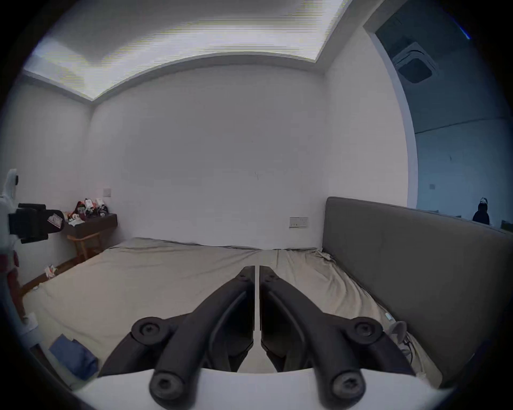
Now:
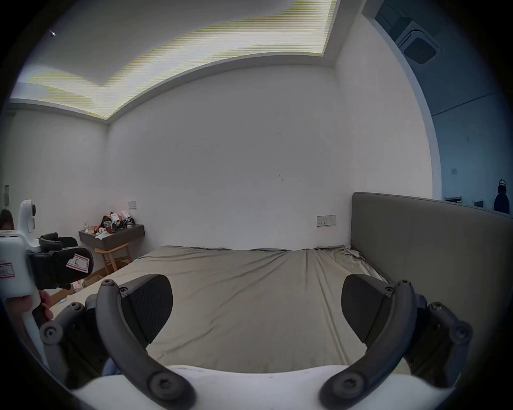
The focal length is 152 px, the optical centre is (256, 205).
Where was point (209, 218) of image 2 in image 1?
[182, 211]
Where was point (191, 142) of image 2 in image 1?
[172, 133]
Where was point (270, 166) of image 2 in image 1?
[247, 164]
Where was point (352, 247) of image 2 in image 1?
[323, 250]
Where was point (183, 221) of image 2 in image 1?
[156, 213]
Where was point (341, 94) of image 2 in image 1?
[327, 101]
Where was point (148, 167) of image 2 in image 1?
[127, 154]
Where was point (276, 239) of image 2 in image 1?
[248, 237]
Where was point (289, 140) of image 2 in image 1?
[269, 140]
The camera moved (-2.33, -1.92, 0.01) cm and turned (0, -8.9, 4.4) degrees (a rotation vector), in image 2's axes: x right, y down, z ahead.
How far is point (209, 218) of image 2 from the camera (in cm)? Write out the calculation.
In image 1: (182, 211)
Lens distortion: too large to triangulate
Depth by eye ≈ 140.1 cm
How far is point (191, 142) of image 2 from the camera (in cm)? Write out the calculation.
In image 1: (172, 133)
Lens distortion: too large to triangulate
Depth by eye ≈ 133.6 cm
